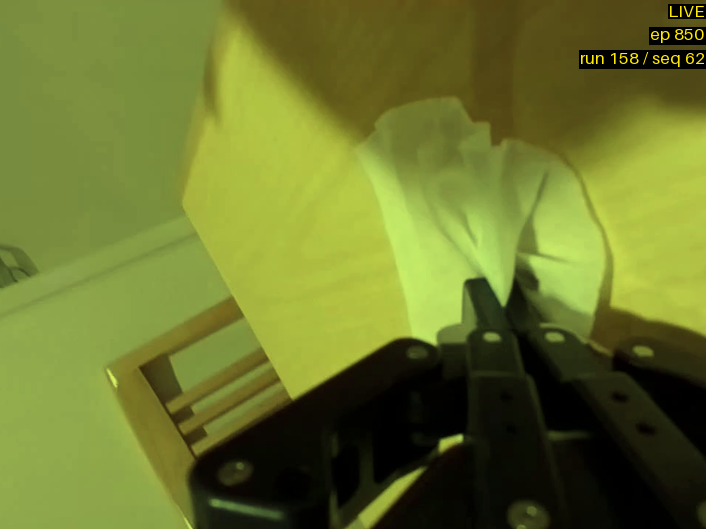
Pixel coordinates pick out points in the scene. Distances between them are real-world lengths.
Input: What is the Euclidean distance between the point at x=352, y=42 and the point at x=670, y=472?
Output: 0.153 meters
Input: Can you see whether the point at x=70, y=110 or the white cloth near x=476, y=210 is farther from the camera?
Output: the point at x=70, y=110
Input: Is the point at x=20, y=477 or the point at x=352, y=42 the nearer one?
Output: the point at x=352, y=42
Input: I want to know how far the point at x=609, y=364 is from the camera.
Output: 0.120 meters
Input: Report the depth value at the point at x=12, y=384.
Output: 0.967 meters
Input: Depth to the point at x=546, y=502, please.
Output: 0.069 meters
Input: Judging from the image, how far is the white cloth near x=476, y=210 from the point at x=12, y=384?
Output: 1.040 meters
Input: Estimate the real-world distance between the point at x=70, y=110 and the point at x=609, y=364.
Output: 1.372 meters
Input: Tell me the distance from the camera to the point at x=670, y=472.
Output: 0.073 meters
